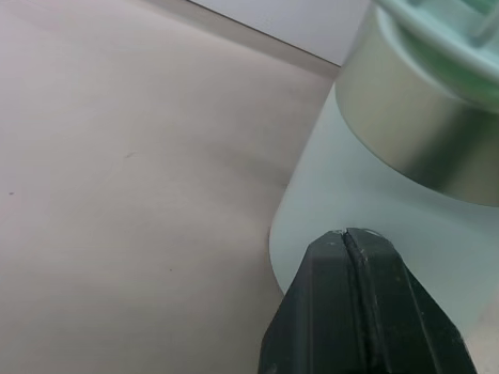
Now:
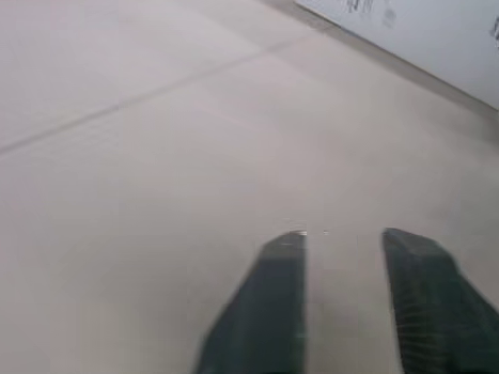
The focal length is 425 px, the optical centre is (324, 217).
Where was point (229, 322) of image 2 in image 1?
on the gripper
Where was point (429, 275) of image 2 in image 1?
on the gripper
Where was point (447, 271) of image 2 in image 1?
on the gripper
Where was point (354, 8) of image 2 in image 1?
out of view
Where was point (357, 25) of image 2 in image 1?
out of view
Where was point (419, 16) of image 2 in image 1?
out of view
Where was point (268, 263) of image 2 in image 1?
on the gripper
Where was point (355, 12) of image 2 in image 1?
out of view
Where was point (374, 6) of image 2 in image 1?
out of view
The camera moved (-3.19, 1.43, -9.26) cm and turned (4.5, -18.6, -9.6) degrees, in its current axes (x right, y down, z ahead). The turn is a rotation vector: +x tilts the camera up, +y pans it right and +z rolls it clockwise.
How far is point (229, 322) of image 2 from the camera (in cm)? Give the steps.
In image 1: it moves with the camera, so can't triangulate
Depth ≈ 6.4 cm
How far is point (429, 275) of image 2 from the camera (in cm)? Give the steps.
In image 1: it moves with the camera, so can't triangulate
Depth ≈ 7.3 cm
